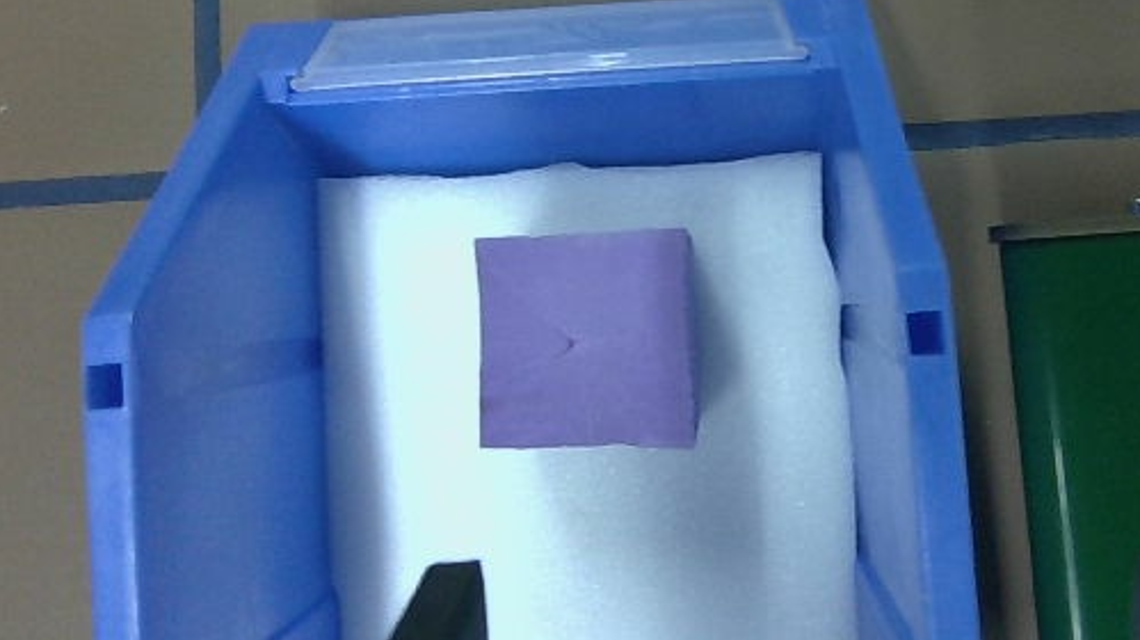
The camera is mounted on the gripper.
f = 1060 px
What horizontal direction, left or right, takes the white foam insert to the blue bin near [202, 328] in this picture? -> Left.
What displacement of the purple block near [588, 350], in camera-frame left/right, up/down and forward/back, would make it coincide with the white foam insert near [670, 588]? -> Right by 2.0cm; down by 8.5cm; forward by 5.3cm.
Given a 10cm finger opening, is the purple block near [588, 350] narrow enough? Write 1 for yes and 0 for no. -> 1
